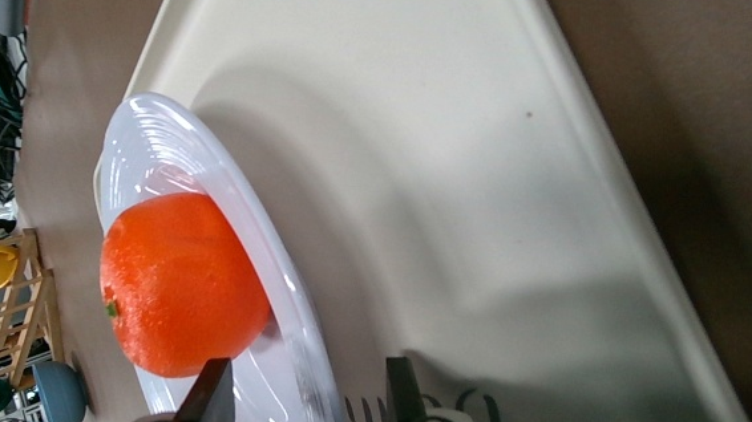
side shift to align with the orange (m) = 0.044 to the left
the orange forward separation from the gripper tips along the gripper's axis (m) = 0.018
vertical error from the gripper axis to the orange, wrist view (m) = 0.023 up
